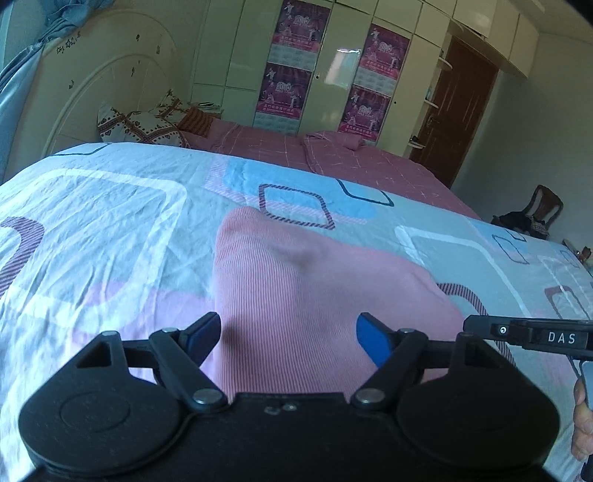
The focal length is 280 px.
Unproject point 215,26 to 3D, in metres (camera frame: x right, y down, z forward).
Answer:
(-0.597, -1.800, 1.597)

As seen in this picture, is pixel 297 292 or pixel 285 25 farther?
pixel 285 25

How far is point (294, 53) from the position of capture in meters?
1.830

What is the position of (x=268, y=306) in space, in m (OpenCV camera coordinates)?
(-0.014, 0.035, 0.174)

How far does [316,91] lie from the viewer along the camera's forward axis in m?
2.053

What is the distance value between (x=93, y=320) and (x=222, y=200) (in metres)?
0.228

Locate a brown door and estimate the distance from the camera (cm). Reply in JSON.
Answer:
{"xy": [460, 111], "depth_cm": 258.7}

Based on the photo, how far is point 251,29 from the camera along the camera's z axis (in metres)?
1.658

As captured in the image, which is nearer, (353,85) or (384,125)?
(353,85)

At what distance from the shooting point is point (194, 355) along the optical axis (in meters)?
0.102

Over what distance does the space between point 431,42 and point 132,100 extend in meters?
2.472

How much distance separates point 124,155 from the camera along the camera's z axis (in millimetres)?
386

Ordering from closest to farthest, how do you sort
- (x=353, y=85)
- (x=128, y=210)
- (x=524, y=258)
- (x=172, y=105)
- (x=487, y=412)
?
(x=487, y=412) < (x=128, y=210) < (x=524, y=258) < (x=172, y=105) < (x=353, y=85)

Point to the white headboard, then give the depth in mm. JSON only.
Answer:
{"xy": [93, 96], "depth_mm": 651}

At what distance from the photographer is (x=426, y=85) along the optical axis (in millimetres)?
2017

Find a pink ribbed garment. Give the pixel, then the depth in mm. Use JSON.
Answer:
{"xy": [315, 289], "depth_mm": 203}

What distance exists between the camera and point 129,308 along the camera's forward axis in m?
0.187

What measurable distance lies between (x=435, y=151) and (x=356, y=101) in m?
1.456

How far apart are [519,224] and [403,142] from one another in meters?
1.375

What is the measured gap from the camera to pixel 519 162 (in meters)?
2.150

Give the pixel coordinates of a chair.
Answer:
[537, 211]

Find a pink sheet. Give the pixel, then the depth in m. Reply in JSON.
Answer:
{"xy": [334, 156], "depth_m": 1.444}

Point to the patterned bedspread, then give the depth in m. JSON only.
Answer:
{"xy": [111, 223], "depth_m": 0.254}
